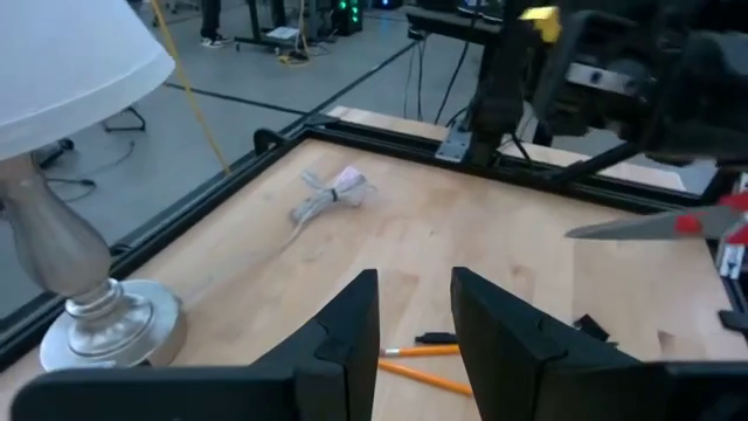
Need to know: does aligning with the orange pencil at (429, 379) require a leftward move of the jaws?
no
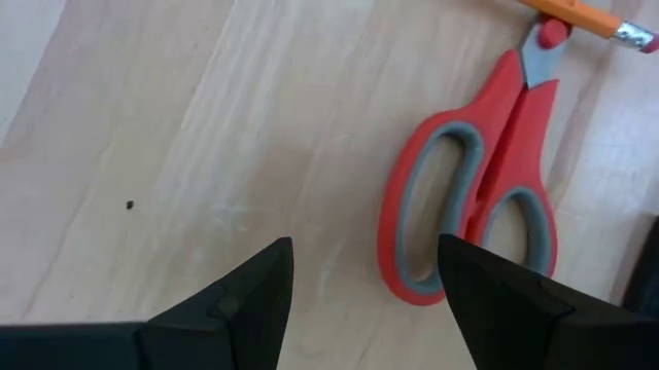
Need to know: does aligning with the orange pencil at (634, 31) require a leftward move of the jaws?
no
